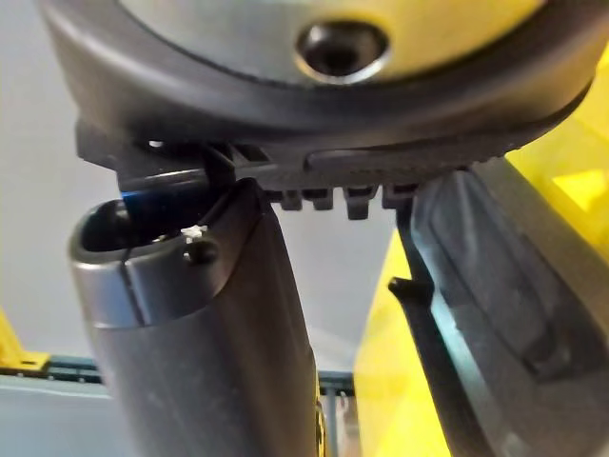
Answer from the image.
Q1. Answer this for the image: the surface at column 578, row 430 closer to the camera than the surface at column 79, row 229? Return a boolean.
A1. false

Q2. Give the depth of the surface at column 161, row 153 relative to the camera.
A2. about 6.2 cm

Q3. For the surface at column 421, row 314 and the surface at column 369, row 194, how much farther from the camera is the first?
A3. about 9.1 cm

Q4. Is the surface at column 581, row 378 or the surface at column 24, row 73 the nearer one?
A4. the surface at column 581, row 378

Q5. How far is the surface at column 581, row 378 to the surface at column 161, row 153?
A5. about 15.5 cm

